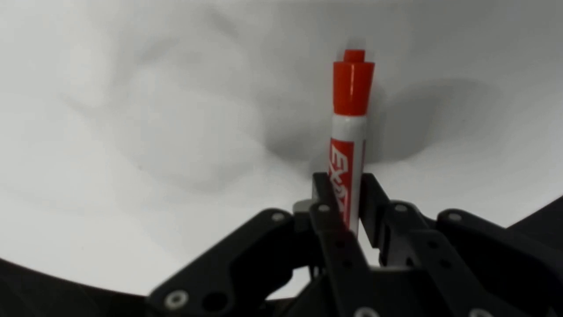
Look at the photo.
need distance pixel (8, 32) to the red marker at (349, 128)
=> Looks like 17.6 centimetres.
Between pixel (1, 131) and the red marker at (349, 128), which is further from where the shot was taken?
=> Pixel (1, 131) is further away.
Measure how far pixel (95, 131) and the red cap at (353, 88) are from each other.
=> About 14.3 centimetres.
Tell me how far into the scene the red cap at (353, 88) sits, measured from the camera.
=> Roughly 14.5 centimetres from the viewpoint.
